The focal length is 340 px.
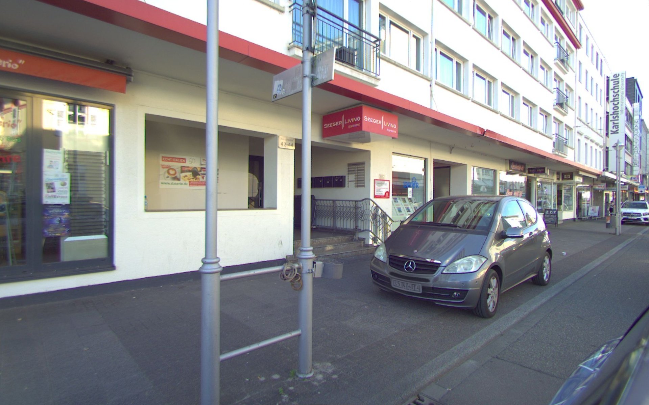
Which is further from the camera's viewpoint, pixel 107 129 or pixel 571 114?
pixel 571 114

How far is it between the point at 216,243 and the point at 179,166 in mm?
2476

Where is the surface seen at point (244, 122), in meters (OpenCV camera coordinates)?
(-1.45, -1.40, 6.41)

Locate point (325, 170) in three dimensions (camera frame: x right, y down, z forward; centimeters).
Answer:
(17, -83, 1041)

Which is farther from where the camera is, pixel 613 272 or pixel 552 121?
pixel 552 121

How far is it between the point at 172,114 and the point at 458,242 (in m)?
4.81

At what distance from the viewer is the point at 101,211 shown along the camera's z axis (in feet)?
16.6

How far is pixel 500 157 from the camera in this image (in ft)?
49.8

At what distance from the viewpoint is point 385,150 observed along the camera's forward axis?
948 cm

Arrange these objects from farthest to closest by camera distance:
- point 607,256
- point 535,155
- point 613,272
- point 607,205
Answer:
point 607,205 → point 535,155 → point 607,256 → point 613,272

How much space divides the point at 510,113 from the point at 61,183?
679 inches

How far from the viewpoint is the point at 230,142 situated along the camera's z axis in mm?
8456

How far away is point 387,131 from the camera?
7.28 meters

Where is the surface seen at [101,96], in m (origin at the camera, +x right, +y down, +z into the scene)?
(-3.19, -1.44, 4.90)

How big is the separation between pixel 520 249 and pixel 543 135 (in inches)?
715

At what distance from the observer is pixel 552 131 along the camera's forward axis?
21187 mm

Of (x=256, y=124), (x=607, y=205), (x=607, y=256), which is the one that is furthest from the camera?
(x=607, y=205)

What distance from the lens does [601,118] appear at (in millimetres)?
31876

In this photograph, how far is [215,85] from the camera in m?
2.17

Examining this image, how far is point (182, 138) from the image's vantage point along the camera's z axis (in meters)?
7.67

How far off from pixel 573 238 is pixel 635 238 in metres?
3.01

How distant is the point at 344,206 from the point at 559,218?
16.5 m

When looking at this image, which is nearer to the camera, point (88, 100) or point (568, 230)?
point (88, 100)
